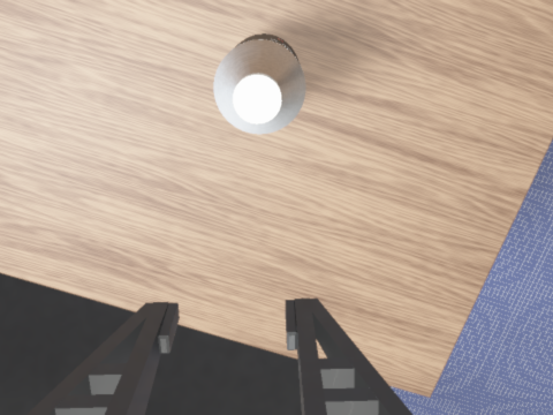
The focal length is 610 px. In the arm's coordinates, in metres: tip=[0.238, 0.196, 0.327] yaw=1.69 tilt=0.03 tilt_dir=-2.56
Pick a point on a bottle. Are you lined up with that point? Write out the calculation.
Bottle: at (259, 88)
Going straight down, the gripper lands at: (261, 113)
Error right in the image ≈ -0.001 m
Error up in the image ≈ 0.015 m
Image right, in the arm's axes = (cos(yaw), sin(yaw)) = (cos(1.69), sin(1.69)) = (-0.119, 0.993)
Image up, in the arm's axes = (-sin(yaw), cos(yaw)) = (-0.993, -0.119)
Move = error right * image right + error up * image up = -0.001 * (-0.119, 0.993) + 0.015 * (-0.993, -0.119) = (-0.015, -0.003) m
Target = tip + move = (0.238, 0.196) + (-0.015, -0.003) = (0.223, 0.193) m
Length of the move = sqrt((-0.015)^2 + (-0.003)^2) = 0.015 m
Lined up (within 0.02 m)? 0.015 < 0.02, so yes
